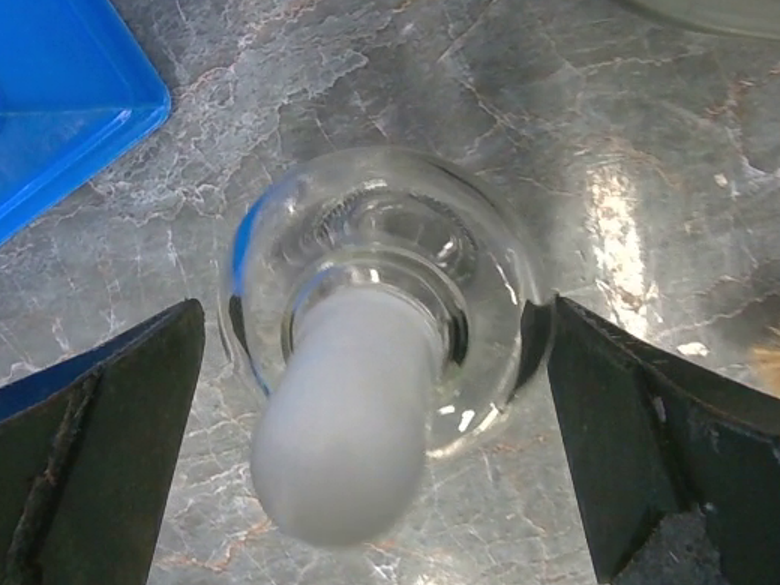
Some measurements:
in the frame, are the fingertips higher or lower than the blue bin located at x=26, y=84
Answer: In the frame, the fingertips appear lower than the blue bin located at x=26, y=84.
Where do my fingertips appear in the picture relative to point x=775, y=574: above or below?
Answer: In the picture, the fingertips are above point x=775, y=574.
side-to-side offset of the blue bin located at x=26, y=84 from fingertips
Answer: About 7.0 cm to the left, I think.
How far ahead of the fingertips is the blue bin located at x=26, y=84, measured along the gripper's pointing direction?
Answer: 2.0 cm from the fingertips.
